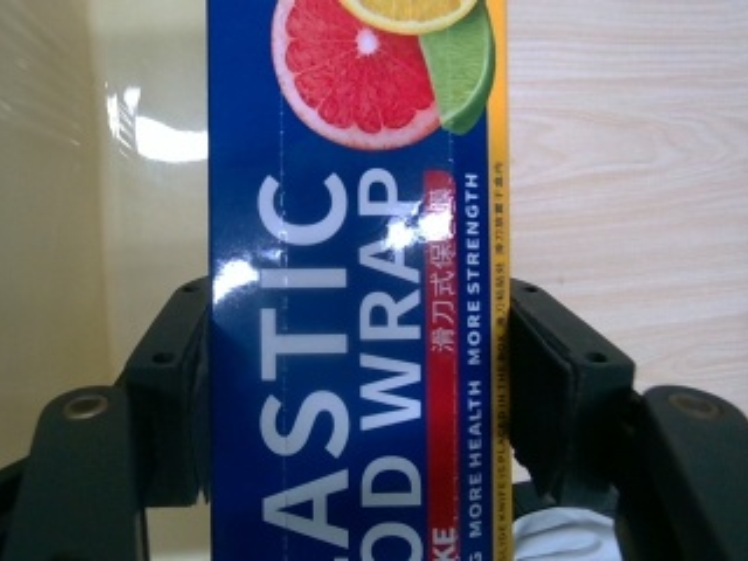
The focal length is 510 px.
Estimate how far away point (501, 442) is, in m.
0.084
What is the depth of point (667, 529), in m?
0.058
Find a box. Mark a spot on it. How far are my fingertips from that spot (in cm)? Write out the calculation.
Where the fingertips would meet: pixel (347, 314), depth ≈ 11.4 cm
Box: pixel (356, 87), depth ≈ 8.3 cm
Ahead = object depth - fingertip depth = 8.3 - 11.4 = -3.1 cm
Right of the fingertips ≈ -0.1 cm
Down from the fingertips ≈ -3.9 cm
Total distance = √(ahead² + right² + down²) = √((-3.1)² + (-0.1)² + (-3.9)²) = 5.0 cm
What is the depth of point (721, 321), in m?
0.398
